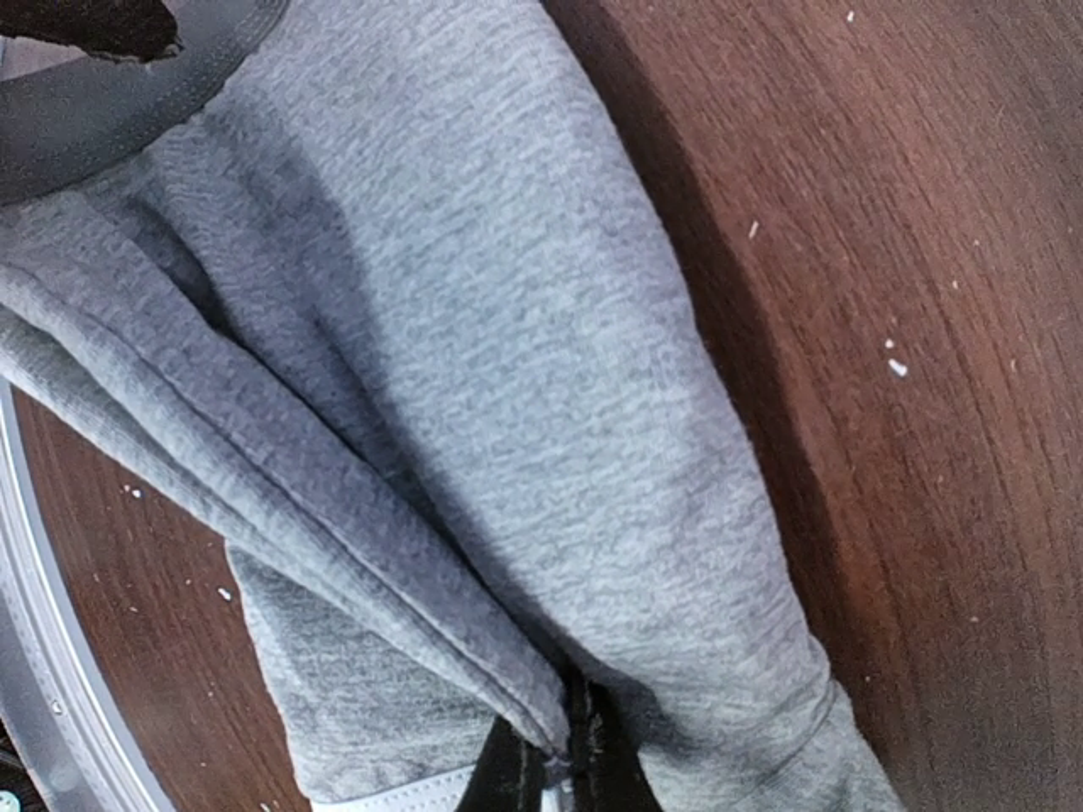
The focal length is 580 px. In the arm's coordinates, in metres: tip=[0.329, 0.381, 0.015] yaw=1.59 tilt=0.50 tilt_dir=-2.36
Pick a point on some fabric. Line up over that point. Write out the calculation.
Fabric: pixel (374, 312)
Going straight down, the gripper lands at: (568, 695)
Gap right in the image ≈ -0.026 m
Gap up in the image ≈ 0.070 m
Image right, in the arm's axes = (cos(yaw), sin(yaw)) = (cos(1.59), sin(1.59)) = (-0.019, 1.000)
Image up, in the arm's axes = (-sin(yaw), cos(yaw)) = (-1.000, -0.019)
Move = gap right · image right + gap up · image up = -0.026 · (-0.019, 1.000) + 0.070 · (-1.000, -0.019) = (-0.070, -0.027) m
Target = tip + move = (0.329, 0.381) + (-0.070, -0.027) = (0.259, 0.354) m
Length of the move = √((-0.070)² + (-0.027)²) = 0.075 m
Already lined up (within 0.02 m)? 0.075 ≥ 0.02, so no
